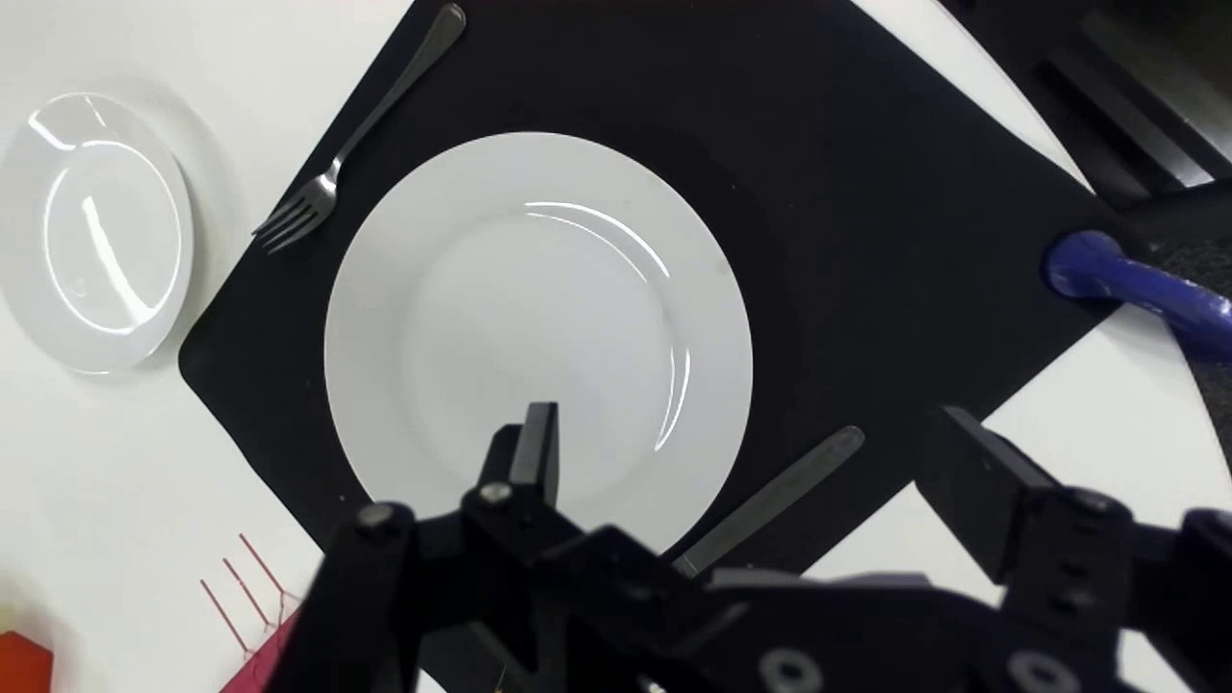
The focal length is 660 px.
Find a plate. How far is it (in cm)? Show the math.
Position in the image: (540, 318)
Edge pixels: (329, 303), (751, 361)
Size in pixels = √((751 - 329)² + (361 - 303)²) = 426 px
True size ≈ 23.7 cm
Depth = focal length · true size / size in pixels = 660 · 23.7 / 426 = 36.7 cm
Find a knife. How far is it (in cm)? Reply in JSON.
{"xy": [771, 500], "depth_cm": 33.9}
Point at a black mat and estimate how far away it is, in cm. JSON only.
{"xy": [818, 192], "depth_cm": 32.5}
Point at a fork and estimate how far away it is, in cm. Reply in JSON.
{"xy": [367, 127], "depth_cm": 38.7}
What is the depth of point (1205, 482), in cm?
28.9
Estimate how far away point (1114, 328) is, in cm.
29.6
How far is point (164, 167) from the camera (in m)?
0.44
